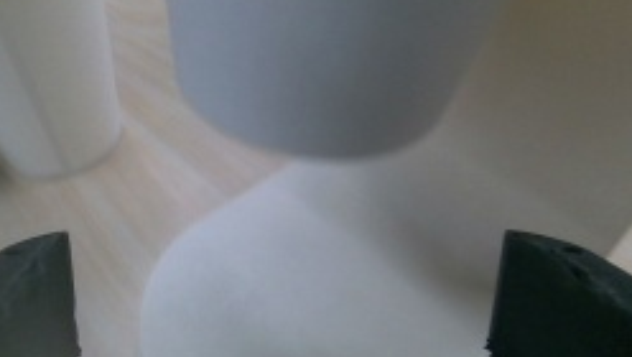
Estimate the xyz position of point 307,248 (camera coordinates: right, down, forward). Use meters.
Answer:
(-0.004, 0.026, 0.202)

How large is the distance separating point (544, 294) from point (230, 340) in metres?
0.108

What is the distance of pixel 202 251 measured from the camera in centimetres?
19.9

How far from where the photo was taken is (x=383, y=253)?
0.663 feet

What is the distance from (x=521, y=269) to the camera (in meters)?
0.095

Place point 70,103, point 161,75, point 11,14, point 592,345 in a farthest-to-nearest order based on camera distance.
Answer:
1. point 161,75
2. point 70,103
3. point 11,14
4. point 592,345

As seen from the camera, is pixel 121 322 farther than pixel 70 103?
No

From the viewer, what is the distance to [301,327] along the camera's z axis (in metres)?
0.177

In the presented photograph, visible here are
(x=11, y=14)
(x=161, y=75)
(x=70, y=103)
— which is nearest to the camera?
(x=11, y=14)

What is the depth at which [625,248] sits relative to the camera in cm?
21.5

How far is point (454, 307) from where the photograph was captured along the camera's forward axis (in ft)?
0.612

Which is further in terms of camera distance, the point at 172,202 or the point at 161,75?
the point at 161,75

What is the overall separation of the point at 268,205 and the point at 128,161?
70 mm

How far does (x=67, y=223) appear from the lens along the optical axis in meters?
0.212

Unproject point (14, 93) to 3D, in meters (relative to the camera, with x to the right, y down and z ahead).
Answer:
(-0.110, -0.032, 0.193)

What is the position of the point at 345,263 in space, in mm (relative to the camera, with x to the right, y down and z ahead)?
(10, 30, 198)

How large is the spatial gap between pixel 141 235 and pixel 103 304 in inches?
1.30

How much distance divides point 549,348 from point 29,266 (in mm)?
79

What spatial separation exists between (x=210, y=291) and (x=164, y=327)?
20mm

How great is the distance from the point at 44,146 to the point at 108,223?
0.042m

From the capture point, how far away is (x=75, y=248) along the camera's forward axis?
0.667 ft

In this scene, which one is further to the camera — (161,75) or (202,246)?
(161,75)

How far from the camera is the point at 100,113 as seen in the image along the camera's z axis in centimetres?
22.7
